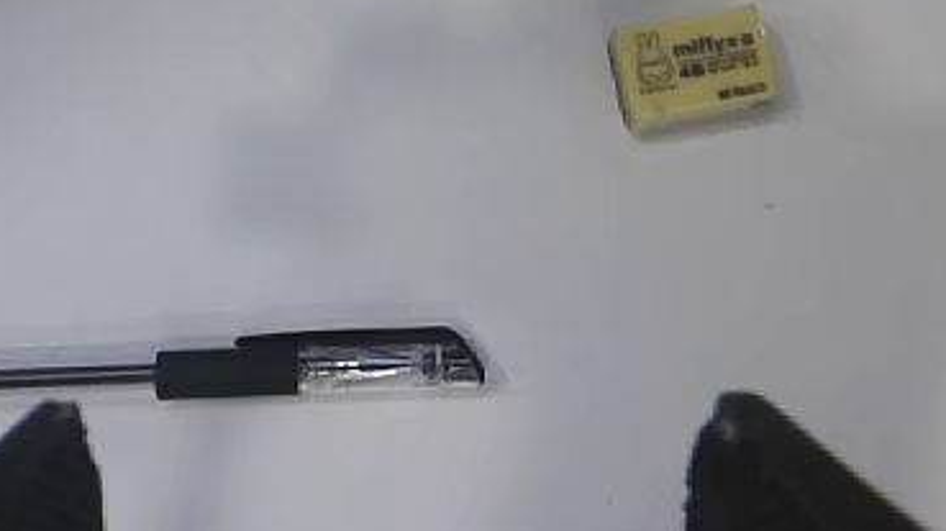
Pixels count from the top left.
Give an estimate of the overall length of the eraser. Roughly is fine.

~3cm

